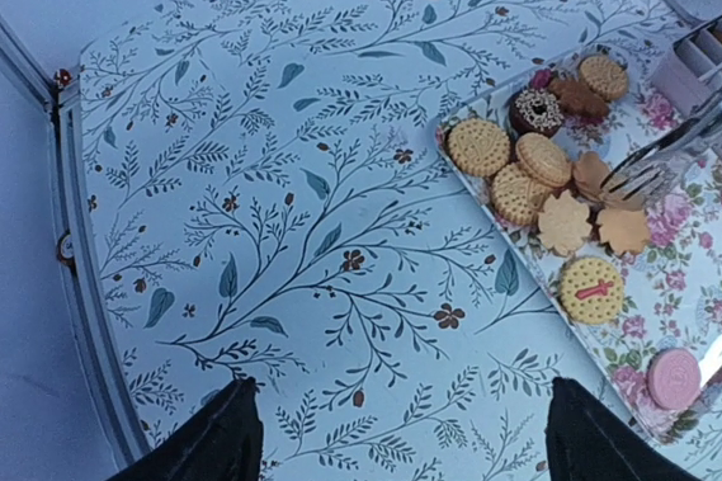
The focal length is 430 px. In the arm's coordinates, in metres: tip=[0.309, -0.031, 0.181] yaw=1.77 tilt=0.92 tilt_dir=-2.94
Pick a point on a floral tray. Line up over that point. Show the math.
Floral tray: at (708, 274)
Spot straight below the gripper: (405, 397)
Gap right in the picture ~ 0.239 m
Gap up in the picture ~ 0.069 m
Picture right, in the arm's axes = (cos(yaw), sin(yaw)) = (cos(1.77), sin(1.77)) = (-0.198, 0.980)
Picture up, in the arm's axes = (-sin(yaw), cos(yaw)) = (-0.980, -0.198)
Move = gap right * picture right + gap up * picture up = 0.239 * (-0.198, 0.980) + 0.069 * (-0.980, -0.198) = (-0.115, 0.221) m
Goal = tip + move = (0.309, -0.031) + (-0.115, 0.221) = (0.194, 0.190) m
Distance to move = sqrt((-0.115)**2 + 0.221**2) = 0.249 m
Lined up before the move (within 0.02 m)? 0.249 >= 0.02, so no
